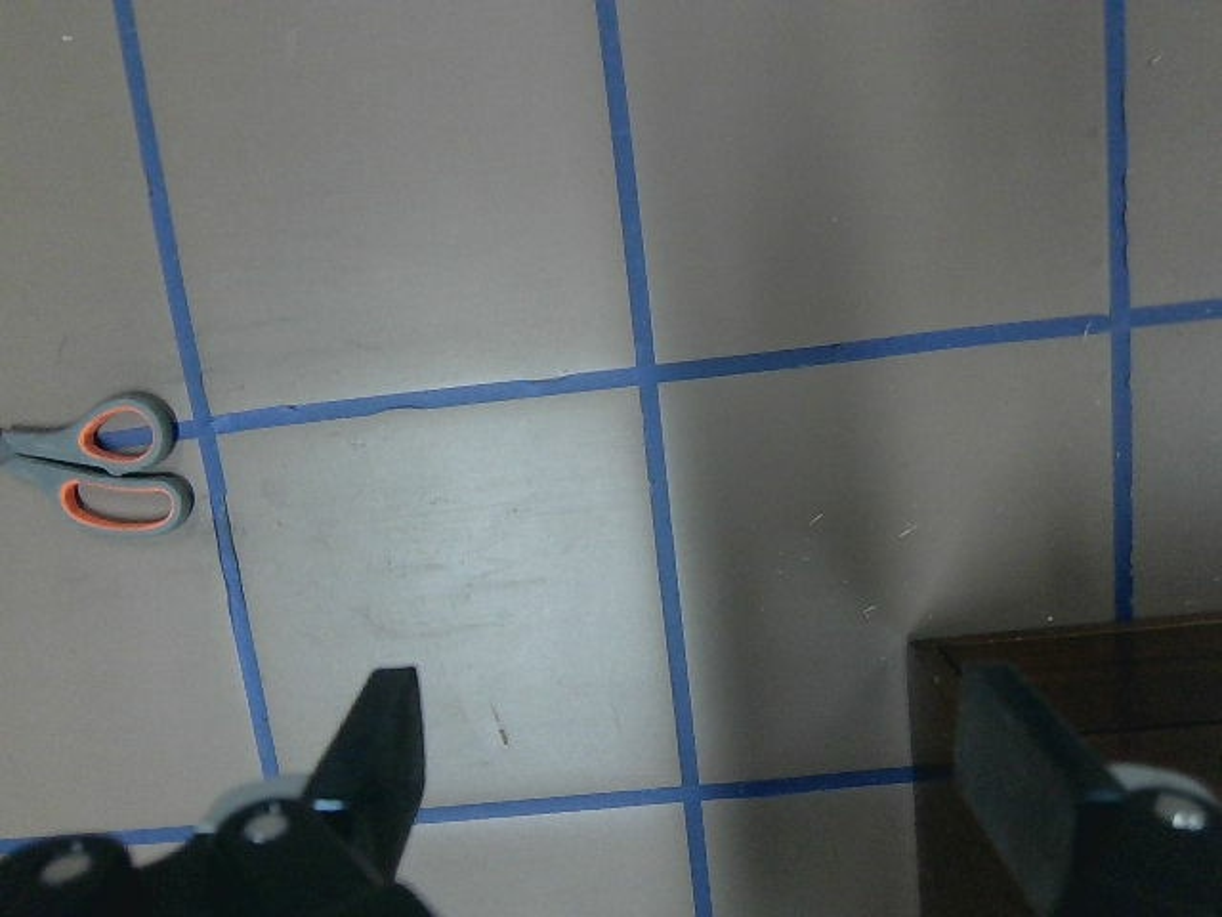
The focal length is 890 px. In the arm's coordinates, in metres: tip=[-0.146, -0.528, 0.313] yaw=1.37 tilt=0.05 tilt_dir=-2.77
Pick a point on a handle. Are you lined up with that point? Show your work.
Handle: at (73, 444)
Going straight down, the gripper lands at: (678, 432)
Error right in the picture: about -0.318 m
Error up in the picture: about 0.000 m
Picture right, in the arm's axes = (cos(yaw), sin(yaw)) = (cos(1.37), sin(1.37)) = (0.199, 0.980)
Picture up, in the arm's axes = (-sin(yaw), cos(yaw)) = (-0.980, 0.199)
Move = error right * picture right + error up * picture up = -0.318 * (0.199, 0.980) + 0.000 * (-0.980, 0.199) = (-0.063, -0.312) m
New position = tip + move = (-0.146, -0.528) + (-0.063, -0.312) = (-0.209, -0.840) m
Length of the move = sqrt((-0.063)^2 + (-0.312)^2) = 0.318 m
Lined up (within 0.02 m)? 0.318 >= 0.02, so no
